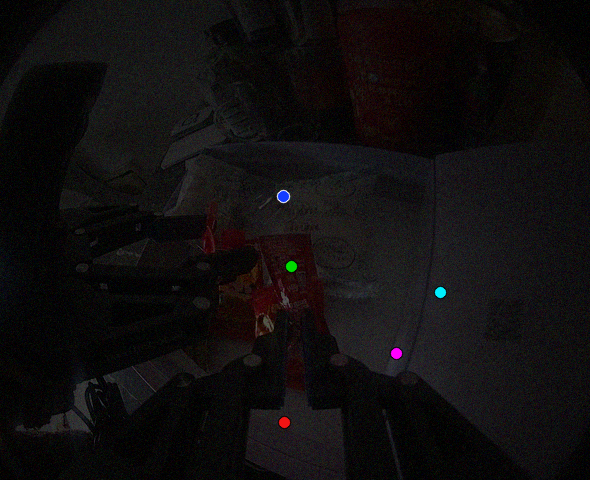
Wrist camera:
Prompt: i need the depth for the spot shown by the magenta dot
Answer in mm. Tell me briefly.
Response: About 120 mm from the camera.

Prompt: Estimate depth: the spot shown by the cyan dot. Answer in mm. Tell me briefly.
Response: 93 mm, roughly.

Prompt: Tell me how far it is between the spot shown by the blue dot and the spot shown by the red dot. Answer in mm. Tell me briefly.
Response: Somewhere around 180 mm.

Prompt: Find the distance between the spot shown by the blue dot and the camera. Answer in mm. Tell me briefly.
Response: Estimated at 180 mm.

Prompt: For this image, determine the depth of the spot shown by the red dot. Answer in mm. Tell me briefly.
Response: Looks like 139 mm.

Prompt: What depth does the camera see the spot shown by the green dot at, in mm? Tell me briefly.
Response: It's about 131 mm away.

